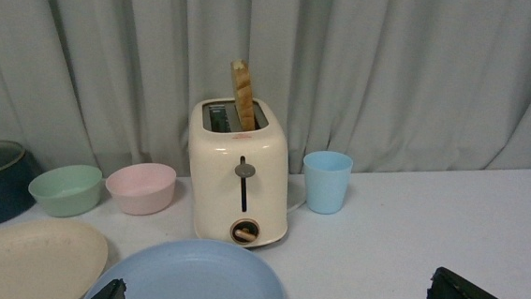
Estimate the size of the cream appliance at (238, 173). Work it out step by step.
Actual span: about 17.8 cm
Opposite edges: (238, 117), (238, 244)
Span in the image = 244 - 117 = 127 px
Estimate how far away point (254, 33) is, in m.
0.553
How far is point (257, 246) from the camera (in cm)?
53.1
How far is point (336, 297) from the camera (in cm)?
44.3
